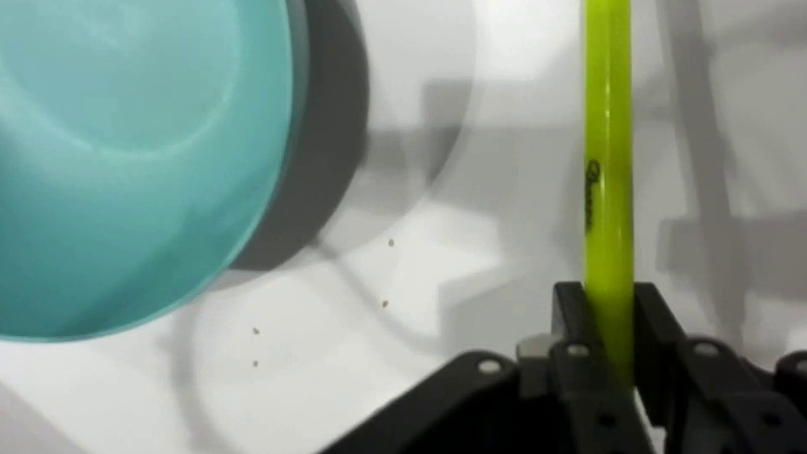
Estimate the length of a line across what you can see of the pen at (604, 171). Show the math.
True size ≈ 1.2 cm
Edge pixels: (584, 171), (632, 171)
Size in the image = 632 − 584 = 48 px
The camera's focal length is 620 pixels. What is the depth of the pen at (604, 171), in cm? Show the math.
Depth = focal length × true size ÷ size in the image = 620 × 1.2 ÷ 48 = 15.5 cm
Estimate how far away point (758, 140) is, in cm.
22.4
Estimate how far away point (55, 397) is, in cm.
26.7
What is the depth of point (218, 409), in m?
0.268
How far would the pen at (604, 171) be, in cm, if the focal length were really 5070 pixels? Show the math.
Depth = focal length × true size ÷ size in the image = 5070 × 1.2 ÷ 48 = 126.8 cm
